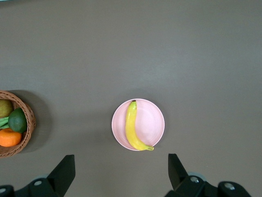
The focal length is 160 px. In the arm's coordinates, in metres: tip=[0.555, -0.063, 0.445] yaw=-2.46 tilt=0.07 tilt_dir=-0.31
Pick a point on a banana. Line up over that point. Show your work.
Banana: pixel (133, 131)
Going straight down, the gripper lands at: (132, 109)
Error right in the image ≈ 0.000 m
Error up in the image ≈ -0.084 m
Image right, in the arm's axes = (cos(yaw), sin(yaw)) = (cos(-2.46), sin(-2.46)) = (-0.777, -0.630)
Image up, in the arm's axes = (-sin(yaw), cos(yaw)) = (0.630, -0.777)
Move = error right × image right + error up × image up = 0.000 × (-0.777, -0.630) + (-0.084) × (0.630, -0.777) = (-0.053, 0.065) m
Target = tip + move = (0.555, -0.063) + (-0.053, 0.065) = (0.502, 0.002) m
Distance to move = √((-0.053)² + 0.065²) = 0.084 m
Lined up already (within 0.02 m)? 0.084 ≥ 0.02, so no
